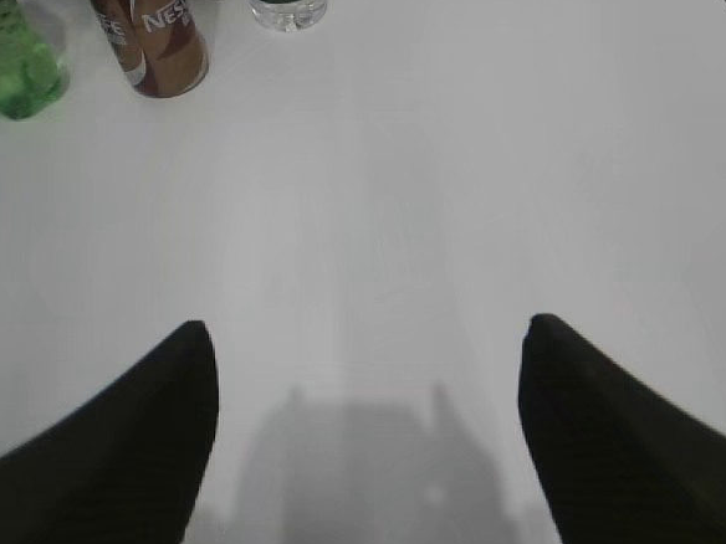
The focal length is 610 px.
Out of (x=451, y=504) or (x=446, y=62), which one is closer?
(x=451, y=504)

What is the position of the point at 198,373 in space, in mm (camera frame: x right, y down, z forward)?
(-29, 18, 110)

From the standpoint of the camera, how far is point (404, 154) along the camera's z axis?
0.30 meters

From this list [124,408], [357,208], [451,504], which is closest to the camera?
[124,408]

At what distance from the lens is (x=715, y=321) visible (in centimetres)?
23.6

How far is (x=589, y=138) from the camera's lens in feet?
0.97

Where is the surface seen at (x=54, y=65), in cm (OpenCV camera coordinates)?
(-17.5, -11.8, 34.8)

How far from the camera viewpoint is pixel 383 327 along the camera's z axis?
0.816 feet

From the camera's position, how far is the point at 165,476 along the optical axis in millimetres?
97

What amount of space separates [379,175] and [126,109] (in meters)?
0.16

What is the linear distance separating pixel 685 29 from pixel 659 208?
0.454 feet

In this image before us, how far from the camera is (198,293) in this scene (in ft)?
0.88

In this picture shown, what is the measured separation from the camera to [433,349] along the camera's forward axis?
0.24 m

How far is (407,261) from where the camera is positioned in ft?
0.87

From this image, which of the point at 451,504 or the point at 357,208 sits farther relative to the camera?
the point at 357,208

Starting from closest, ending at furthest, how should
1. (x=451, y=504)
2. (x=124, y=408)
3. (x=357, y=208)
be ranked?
(x=124, y=408), (x=451, y=504), (x=357, y=208)

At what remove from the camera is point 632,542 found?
0.253 feet

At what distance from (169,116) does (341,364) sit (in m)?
0.18

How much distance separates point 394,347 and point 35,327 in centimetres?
15.4

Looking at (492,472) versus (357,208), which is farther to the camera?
(357,208)

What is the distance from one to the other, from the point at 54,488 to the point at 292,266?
20.2 cm

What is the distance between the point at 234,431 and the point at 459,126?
0.604ft

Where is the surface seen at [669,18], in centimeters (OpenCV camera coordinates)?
(17.7, -14.7, 34.4)
